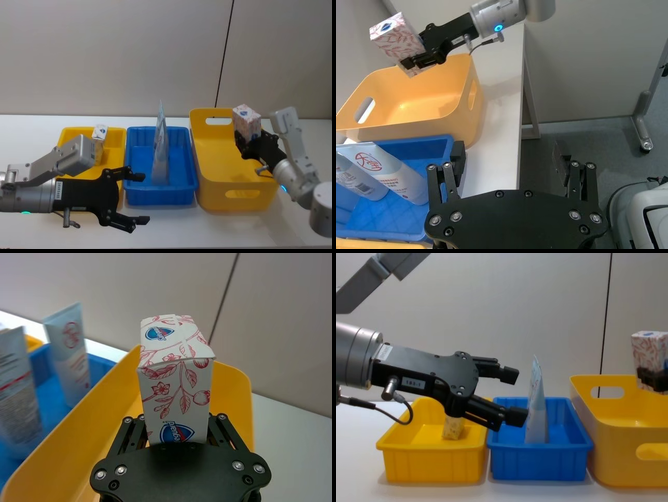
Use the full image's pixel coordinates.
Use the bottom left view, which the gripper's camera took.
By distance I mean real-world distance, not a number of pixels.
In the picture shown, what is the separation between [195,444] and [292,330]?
14.91 inches

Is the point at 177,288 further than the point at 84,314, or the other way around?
the point at 84,314

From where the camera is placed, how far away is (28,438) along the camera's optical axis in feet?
0.86

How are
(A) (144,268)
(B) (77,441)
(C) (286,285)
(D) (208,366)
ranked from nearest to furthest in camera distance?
(D) (208,366) < (B) (77,441) < (C) (286,285) < (A) (144,268)

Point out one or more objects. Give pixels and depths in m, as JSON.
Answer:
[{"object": "big yellow bin", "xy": [94, 425], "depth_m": 0.261}, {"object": "carton", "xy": [174, 378], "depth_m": 0.099}]

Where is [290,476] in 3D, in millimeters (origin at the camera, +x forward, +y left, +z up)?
(328, -200, -163)

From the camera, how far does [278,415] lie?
43.2cm

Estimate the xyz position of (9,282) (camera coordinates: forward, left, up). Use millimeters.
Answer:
(530, 412, 247)

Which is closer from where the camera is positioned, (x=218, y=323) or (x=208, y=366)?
(x=208, y=366)

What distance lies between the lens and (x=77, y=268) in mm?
453

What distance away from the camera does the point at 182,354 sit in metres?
0.10

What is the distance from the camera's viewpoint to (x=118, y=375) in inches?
11.68

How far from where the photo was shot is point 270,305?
0.38m

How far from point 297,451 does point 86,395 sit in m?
0.37

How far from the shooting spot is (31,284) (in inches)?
20.25

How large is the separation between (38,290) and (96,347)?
8.12 inches

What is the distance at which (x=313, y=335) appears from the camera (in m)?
0.39

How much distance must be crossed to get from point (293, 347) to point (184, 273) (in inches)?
10.37
